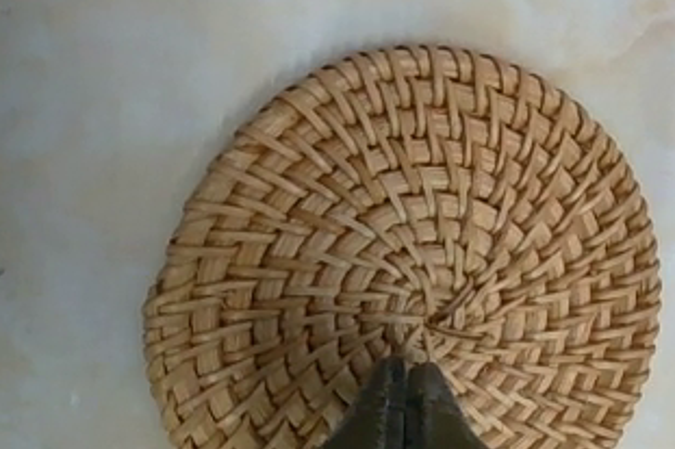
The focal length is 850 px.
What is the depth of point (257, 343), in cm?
14.5
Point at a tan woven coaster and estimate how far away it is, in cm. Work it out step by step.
Location: (424, 204)
Edges: (158, 282), (657, 272)
Span in pixels = √((657 - 158)² + (282 - 272)²) = 499 px
Actual span ≈ 9.5 cm
Depth = focal length × actual span / span in pixels = 850 × 9.5 / 499 = 16.2 cm
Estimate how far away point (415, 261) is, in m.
0.151
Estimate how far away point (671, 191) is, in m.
0.176
